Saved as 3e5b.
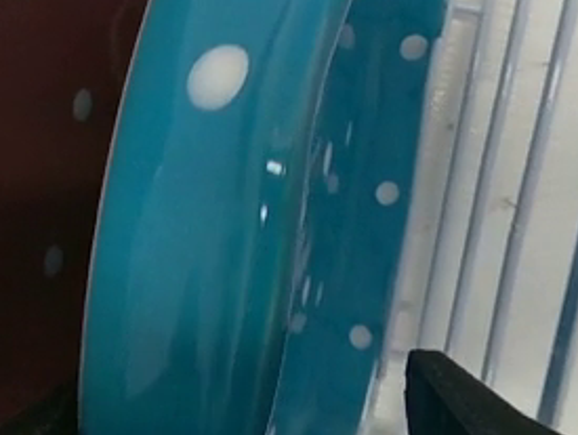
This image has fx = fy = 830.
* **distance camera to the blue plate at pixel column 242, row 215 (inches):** 4
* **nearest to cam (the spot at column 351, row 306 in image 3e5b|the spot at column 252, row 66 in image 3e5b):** spot at column 252, row 66 in image 3e5b
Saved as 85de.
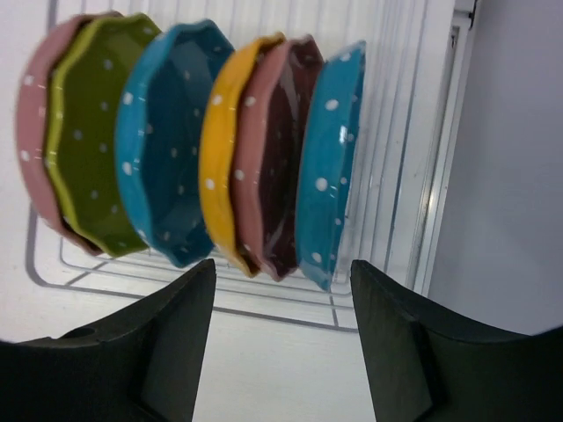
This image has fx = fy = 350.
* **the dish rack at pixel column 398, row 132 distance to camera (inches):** 15
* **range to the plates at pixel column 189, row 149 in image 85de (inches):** 11
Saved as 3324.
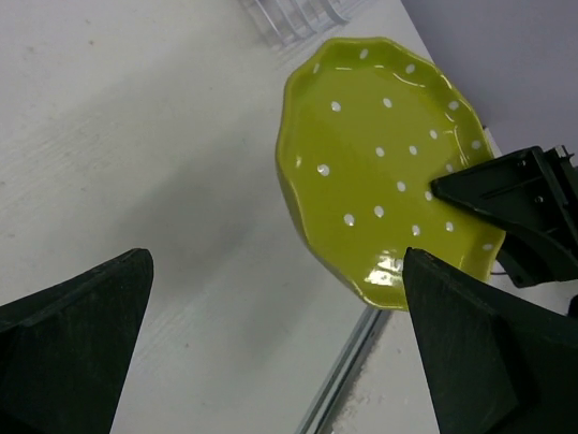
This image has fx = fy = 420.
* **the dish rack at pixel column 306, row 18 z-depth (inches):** 21
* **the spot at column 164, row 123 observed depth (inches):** 16
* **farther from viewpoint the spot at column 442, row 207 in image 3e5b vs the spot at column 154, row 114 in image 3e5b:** spot at column 442, row 207 in image 3e5b
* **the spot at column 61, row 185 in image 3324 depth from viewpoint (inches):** 13
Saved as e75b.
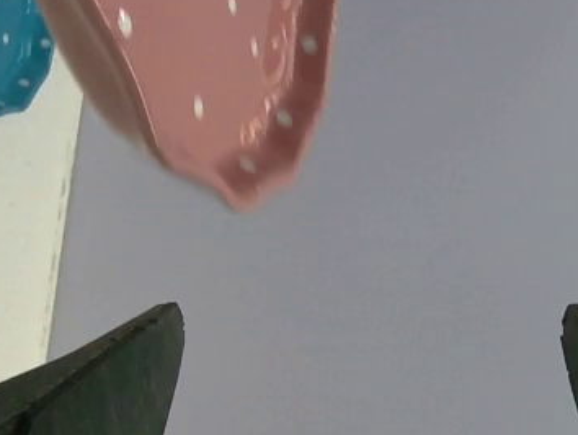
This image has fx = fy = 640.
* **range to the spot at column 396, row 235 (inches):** 26
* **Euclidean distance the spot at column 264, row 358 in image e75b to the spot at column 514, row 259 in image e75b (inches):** 11
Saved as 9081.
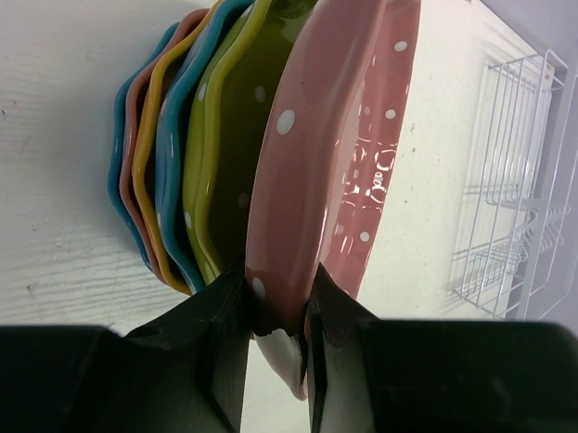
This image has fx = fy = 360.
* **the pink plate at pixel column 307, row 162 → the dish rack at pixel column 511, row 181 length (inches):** 28
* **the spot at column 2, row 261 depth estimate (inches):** 7
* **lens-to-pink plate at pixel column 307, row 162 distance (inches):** 4
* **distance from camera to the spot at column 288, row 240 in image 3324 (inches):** 19
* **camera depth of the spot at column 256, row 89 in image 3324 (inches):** 19
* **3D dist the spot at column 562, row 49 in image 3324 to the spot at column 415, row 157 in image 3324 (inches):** 23
